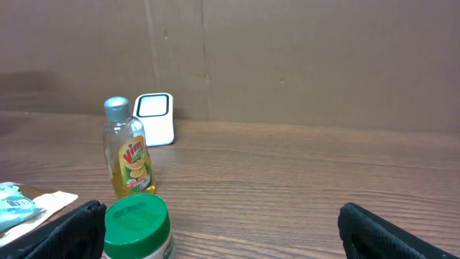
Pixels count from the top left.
shift to point the gripper at the jar at <138, 238>:
81 mm left; 106 mm down
the jar at <138, 238> depth:
209 mm
